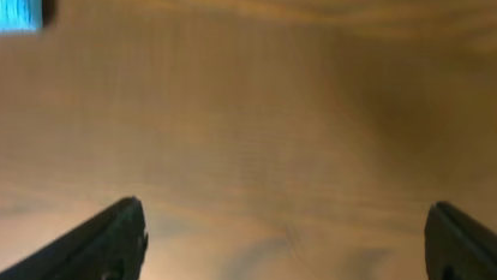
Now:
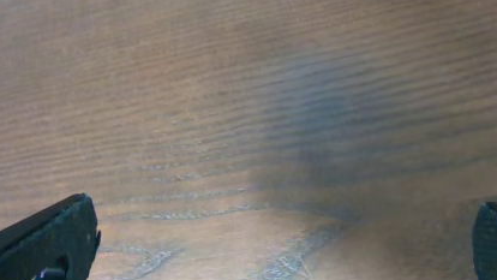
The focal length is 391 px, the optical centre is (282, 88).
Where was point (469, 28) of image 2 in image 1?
[405, 143]
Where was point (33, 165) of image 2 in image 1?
[93, 138]
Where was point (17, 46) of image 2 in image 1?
[93, 39]
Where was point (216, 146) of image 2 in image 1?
[227, 167]
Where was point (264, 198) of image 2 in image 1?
[249, 211]
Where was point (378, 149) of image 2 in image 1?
[327, 201]
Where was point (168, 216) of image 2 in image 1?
[184, 204]
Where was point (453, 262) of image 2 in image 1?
[346, 279]
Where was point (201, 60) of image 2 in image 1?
[231, 103]
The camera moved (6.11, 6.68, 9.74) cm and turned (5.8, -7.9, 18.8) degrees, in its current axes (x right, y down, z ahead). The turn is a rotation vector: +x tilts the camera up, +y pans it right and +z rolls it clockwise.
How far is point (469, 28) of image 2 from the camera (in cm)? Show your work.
Match in image 1: (405, 143)
Lens distortion: small
With the camera's turn undone = (405, 143) rotated by (-5.8, 7.9, -18.8) degrees = (488, 132)
Disparity in y = 132 − 28 = 104 px
Pixels from centre = 132 − 88 = 44 px
Depth = (focal length × move down − pixels from centre × move ahead) ÷ disparity = (391 × 6.68 − 44 × 9.74) ÷ 104 = (2611.88 − 428.56) ÷ 104 = 2183.32 ÷ 104 = 21.0 cm
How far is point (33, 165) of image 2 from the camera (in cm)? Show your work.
Match in image 1: (93, 138)
Lens distortion: small
With the camera's turn undone = (93, 138) rotated by (-5.8, 7.9, -18.8) degrees = (182, 223)
Disparity in x = 182 − 33 = 149 px
Pixels from centre = 182 − 282 = -100 px
Depth = (focal length × move right − pixels from centre × move ahead) ÷ disparity = (391 × 6.11 − (-100) × 9.74) ÷ 149 = (2389.01 − (-974)) ÷ 149 = 3363.01 ÷ 149 = 22.6 cm
